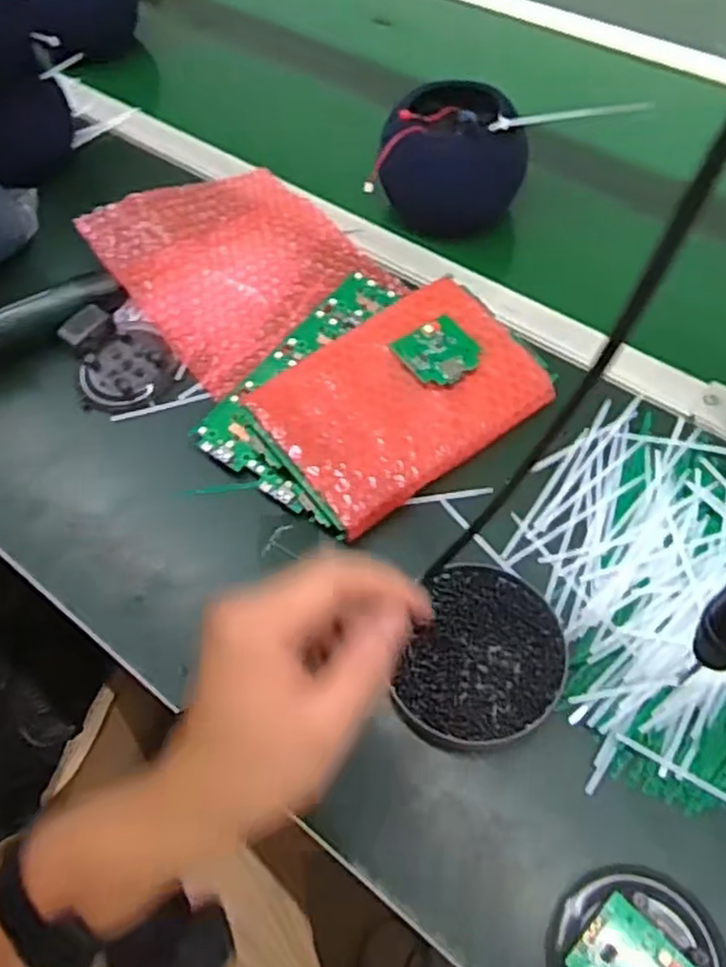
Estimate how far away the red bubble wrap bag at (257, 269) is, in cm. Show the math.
Opposite edges: (74, 221), (402, 286)
Actual span ≈ 29.7 cm
Apparent span = √((402 − 74)² + (286 − 221)²) = 334 px
Focal length ≈ 720 px
Distance = focal length × actual span ÷ apparent span = 720 × 29.7 ÷ 334 = 64.0 cm
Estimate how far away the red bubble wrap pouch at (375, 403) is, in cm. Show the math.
Opposite edges: (294, 473), (504, 326)
Actual span ≈ 19.6 cm
Apparent span = √((504 − 294)² + (473 − 326)²) = 256 px
Distance = focal length × actual span ÷ apparent span = 720 × 19.6 ÷ 256 = 55.1 cm
